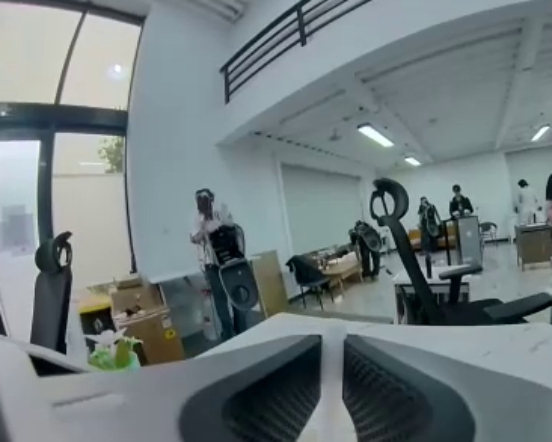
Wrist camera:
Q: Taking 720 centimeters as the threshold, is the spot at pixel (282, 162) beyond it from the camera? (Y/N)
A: N
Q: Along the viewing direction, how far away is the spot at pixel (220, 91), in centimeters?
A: 329.4 centimeters
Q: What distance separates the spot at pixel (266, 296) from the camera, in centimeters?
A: 332.8 centimeters
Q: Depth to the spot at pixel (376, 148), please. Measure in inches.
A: 178.0 inches
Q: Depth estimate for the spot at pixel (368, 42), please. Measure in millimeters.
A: 1468 millimeters
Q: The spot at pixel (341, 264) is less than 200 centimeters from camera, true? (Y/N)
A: N
